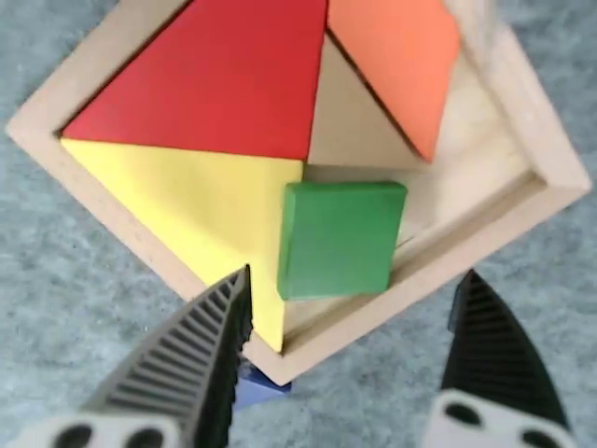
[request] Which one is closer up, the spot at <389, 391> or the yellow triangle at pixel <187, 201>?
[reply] The yellow triangle at pixel <187, 201>
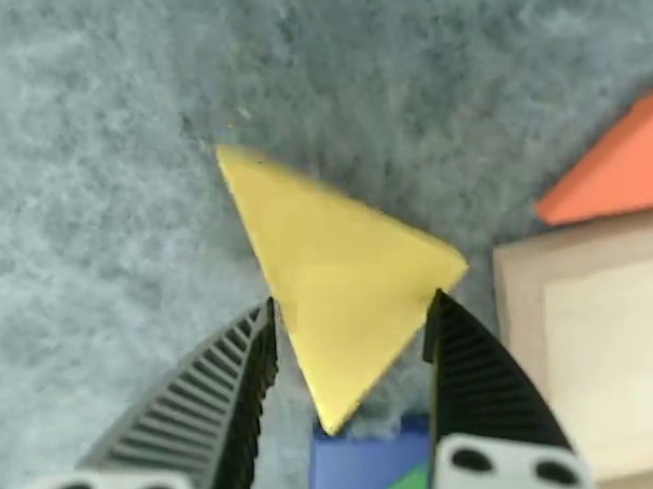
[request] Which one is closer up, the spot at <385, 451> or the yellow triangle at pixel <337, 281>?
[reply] The yellow triangle at pixel <337, 281>
